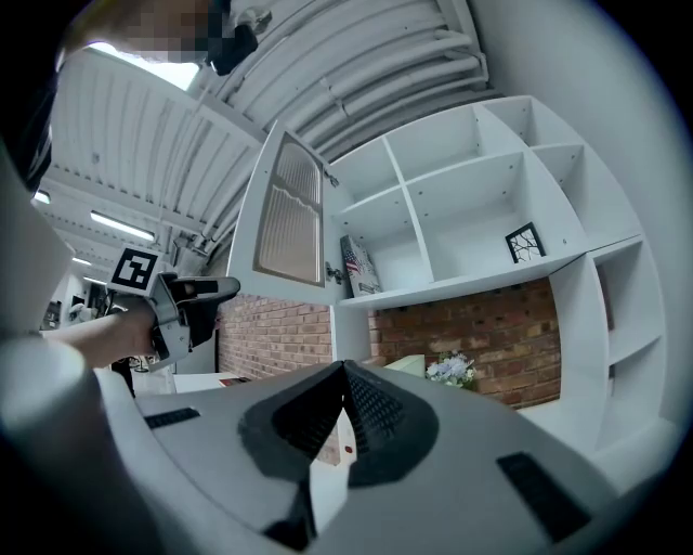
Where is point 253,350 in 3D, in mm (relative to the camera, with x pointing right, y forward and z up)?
(-755, 1168, -586)

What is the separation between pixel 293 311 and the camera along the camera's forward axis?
1.00 m

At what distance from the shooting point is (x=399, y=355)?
619 mm

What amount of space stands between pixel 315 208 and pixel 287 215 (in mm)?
137

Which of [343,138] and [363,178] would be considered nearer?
[363,178]

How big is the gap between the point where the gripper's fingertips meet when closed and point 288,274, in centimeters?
29.7

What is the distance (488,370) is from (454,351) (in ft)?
0.49

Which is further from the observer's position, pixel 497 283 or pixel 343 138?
pixel 343 138

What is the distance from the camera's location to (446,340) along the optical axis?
1.758 ft

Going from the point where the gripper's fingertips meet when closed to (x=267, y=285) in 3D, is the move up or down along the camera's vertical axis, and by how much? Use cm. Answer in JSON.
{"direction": "up", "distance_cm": 3.9}

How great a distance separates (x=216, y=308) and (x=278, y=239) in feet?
0.68

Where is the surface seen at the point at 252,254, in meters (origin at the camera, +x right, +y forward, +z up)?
(-0.188, 0.300, 0.049)

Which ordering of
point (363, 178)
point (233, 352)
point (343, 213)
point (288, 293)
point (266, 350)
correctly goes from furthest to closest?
point (233, 352), point (266, 350), point (363, 178), point (343, 213), point (288, 293)

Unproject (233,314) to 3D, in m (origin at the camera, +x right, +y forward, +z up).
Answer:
(-1.205, 1.520, -0.385)

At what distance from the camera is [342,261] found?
57.7 centimetres

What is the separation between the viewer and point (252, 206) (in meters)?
0.32

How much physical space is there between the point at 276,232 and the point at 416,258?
0.50m

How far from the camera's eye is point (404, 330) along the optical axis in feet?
2.07

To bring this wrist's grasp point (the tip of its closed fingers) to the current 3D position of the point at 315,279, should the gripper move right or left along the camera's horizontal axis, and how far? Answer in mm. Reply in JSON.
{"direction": "left", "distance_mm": 78}

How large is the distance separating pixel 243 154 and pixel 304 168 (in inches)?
60.00

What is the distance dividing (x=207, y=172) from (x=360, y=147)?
1.98m

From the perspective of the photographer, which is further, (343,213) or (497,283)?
(343,213)

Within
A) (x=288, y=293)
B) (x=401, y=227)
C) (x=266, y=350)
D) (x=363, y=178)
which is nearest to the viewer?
(x=288, y=293)

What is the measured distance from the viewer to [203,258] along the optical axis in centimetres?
253.7

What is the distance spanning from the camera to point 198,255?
93.85 inches

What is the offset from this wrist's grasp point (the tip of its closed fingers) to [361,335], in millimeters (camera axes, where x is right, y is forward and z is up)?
(59, 472, -155)

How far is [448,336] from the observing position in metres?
0.54
